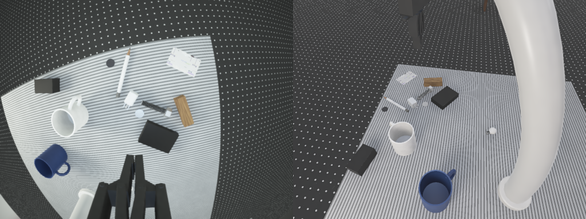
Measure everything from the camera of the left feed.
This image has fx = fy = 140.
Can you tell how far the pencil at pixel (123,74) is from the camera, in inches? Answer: 14.0 inches
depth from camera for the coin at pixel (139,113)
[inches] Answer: 15.3 inches
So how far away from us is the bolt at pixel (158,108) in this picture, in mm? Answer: 368 millimeters
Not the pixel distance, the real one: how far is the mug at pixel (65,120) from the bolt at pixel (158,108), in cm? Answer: 28.1 centimeters
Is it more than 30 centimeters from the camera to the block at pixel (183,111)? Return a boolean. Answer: true
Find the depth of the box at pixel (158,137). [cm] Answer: 38.0 centimeters
